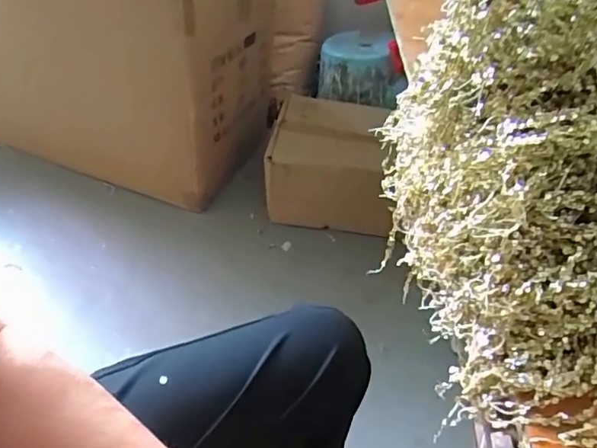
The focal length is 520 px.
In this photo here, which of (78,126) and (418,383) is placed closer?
(418,383)

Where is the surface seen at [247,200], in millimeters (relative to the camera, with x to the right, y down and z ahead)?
(-142, -65, 1461)

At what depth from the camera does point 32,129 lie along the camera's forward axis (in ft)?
4.38

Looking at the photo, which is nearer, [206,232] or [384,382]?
[384,382]

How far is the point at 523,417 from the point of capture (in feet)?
1.11

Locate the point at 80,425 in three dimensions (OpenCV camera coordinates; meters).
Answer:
(-0.133, 0.123, 0.319)

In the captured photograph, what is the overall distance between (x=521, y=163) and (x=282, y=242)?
3.167 ft

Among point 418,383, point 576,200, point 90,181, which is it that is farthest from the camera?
point 90,181

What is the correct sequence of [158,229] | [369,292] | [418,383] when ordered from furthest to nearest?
[158,229] → [369,292] → [418,383]

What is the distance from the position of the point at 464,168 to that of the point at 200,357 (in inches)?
10.41

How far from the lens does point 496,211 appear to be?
35.0 cm

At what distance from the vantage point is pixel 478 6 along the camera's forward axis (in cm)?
35.0

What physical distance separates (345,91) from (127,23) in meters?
0.73

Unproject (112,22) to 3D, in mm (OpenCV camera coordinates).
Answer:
(-375, -406, 1054)

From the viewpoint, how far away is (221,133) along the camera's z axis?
121.3 cm

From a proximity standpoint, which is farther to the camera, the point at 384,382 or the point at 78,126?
the point at 78,126

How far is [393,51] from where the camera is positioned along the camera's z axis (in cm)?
146.6

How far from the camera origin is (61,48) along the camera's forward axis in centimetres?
114.3

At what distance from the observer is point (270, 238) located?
4.213ft

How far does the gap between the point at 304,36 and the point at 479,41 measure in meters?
1.29

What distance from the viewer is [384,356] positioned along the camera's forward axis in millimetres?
1065

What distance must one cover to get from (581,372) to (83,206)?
1.24 meters

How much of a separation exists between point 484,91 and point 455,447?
2.389ft
